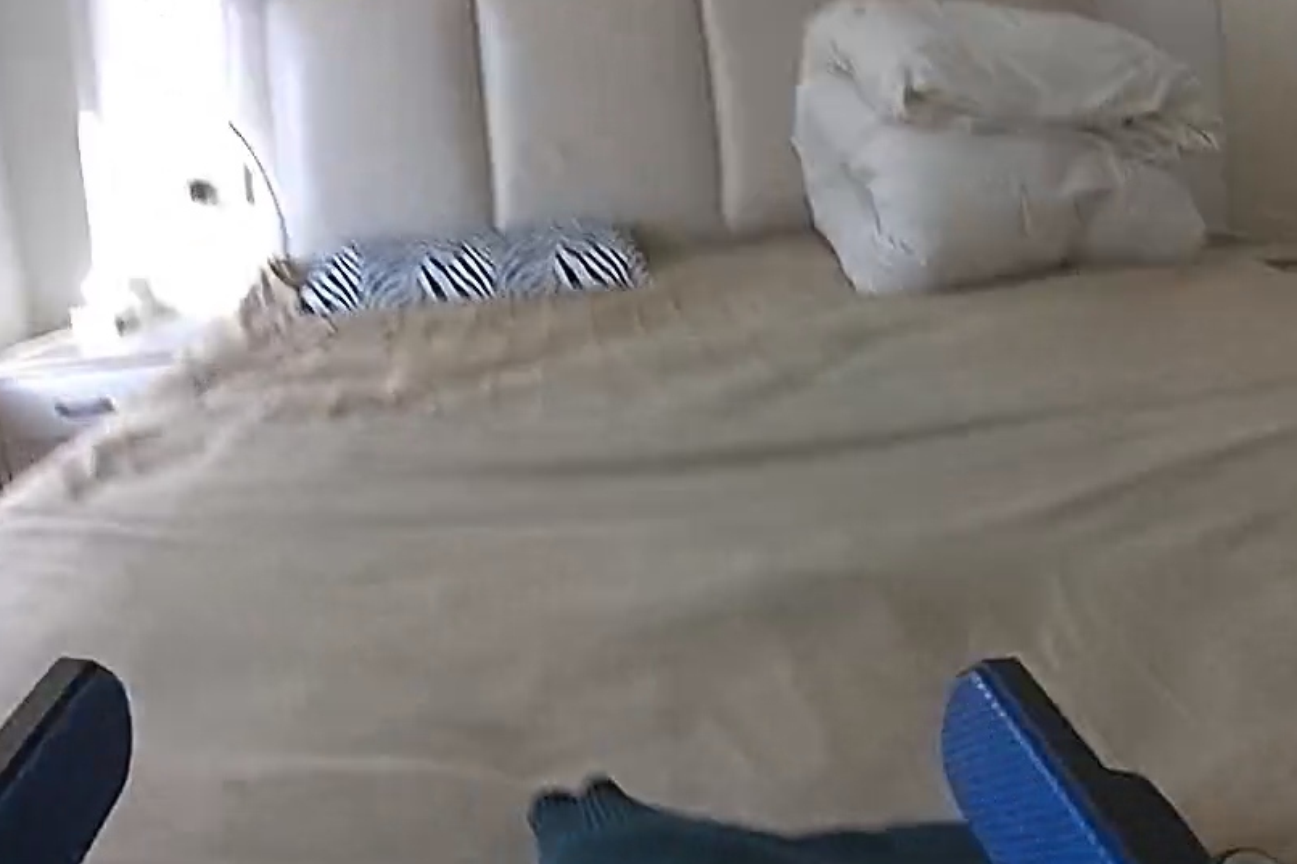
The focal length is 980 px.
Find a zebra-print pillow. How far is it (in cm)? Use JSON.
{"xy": [509, 259], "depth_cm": 165.0}
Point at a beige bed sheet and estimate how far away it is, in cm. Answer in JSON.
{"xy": [695, 536], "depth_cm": 64.8}
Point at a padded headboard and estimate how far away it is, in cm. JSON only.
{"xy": [580, 86], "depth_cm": 182.2}
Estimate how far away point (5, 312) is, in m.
1.931
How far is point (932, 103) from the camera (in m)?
1.296
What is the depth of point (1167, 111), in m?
1.253
